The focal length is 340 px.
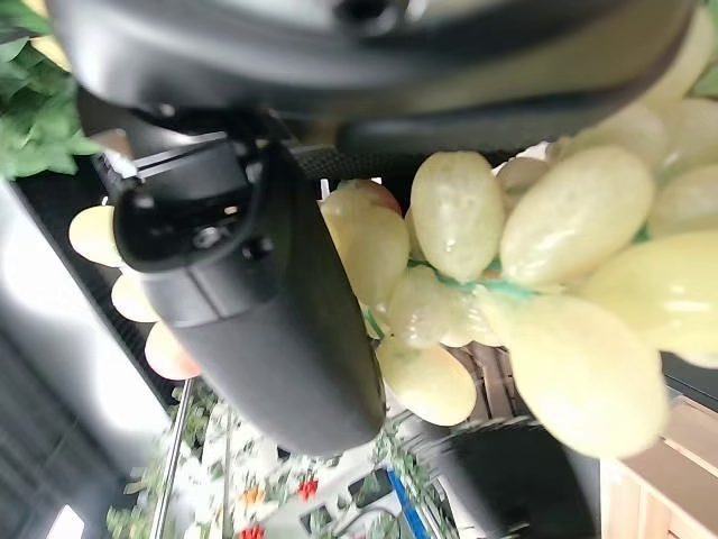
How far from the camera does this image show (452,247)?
85 mm

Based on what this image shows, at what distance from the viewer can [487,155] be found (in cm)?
7.8

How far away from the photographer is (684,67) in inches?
2.51

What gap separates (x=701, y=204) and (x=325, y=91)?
3.14 inches

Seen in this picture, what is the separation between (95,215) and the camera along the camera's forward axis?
117 mm

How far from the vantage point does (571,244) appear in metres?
0.075

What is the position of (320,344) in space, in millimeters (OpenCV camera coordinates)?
(-7, 13, 64)

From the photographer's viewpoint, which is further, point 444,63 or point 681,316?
point 681,316

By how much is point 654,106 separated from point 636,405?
6.2 cm

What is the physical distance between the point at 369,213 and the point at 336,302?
37mm

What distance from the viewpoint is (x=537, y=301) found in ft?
0.264

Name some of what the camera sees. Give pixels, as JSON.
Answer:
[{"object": "grapes", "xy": [526, 224]}]

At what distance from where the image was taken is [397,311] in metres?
0.095

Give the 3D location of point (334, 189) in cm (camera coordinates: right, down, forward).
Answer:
(-0.7, -3.0, 11.3)

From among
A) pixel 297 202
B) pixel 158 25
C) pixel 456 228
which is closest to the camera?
pixel 158 25

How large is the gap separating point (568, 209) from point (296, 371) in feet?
0.219

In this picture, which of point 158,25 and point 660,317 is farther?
point 660,317

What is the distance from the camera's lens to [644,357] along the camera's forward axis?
6.9cm
